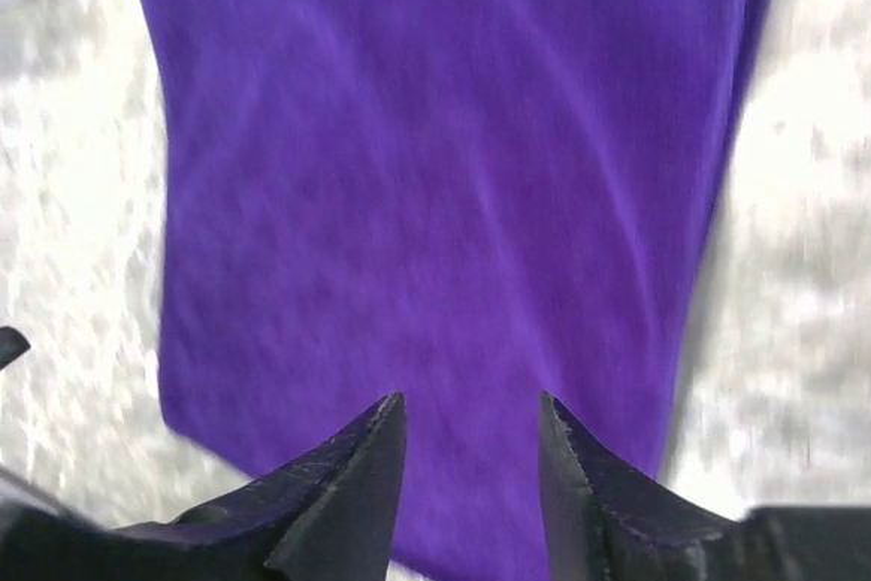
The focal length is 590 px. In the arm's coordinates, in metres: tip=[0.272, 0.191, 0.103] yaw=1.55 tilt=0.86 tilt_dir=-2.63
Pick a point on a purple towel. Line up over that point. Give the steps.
Purple towel: pixel (442, 190)
Where the gripper would land: (594, 353)
Gap right in the image ≈ -0.067 m
Gap up in the image ≈ 0.064 m
Image right, in the arm's axes = (cos(yaw), sin(yaw)) = (cos(1.55), sin(1.55)) = (0.021, 1.000)
Image up, in the arm's axes = (-sin(yaw), cos(yaw)) = (-1.000, 0.021)
Move = gap right × image right + gap up × image up = -0.067 × (0.021, 1.000) + 0.064 × (-1.000, 0.021) = (-0.065, -0.066) m
New position = tip + move = (0.272, 0.191) + (-0.065, -0.066) = (0.207, 0.125) m
Length of the move = √((-0.065)² + (-0.066)²) = 0.093 m
Lined up to begin with (within 0.02 m)? 0.093 ≥ 0.02, so no
